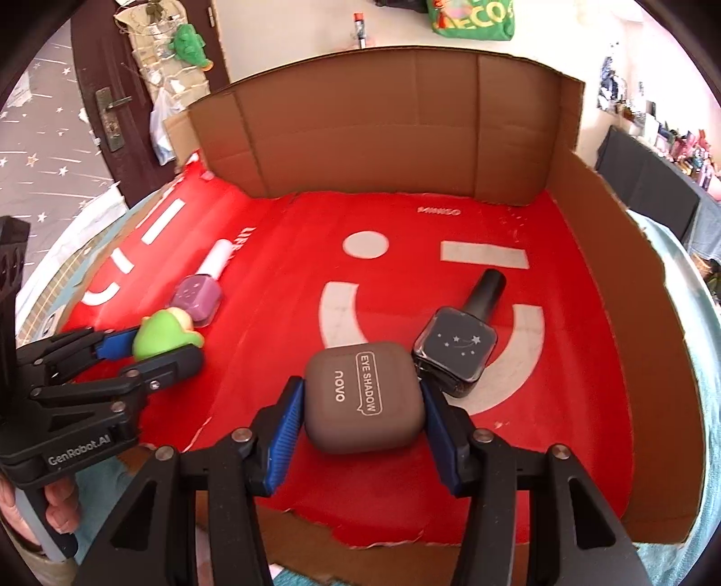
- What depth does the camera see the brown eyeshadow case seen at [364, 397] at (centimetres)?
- About 10.2 centimetres
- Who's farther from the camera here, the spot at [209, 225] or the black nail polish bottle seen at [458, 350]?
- The spot at [209, 225]
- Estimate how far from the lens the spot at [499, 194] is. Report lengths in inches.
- About 8.1 inches
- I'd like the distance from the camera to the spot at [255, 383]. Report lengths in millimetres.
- About 136 millimetres
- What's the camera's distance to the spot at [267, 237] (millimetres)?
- About 217 millimetres
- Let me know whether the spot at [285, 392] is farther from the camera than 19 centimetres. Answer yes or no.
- No
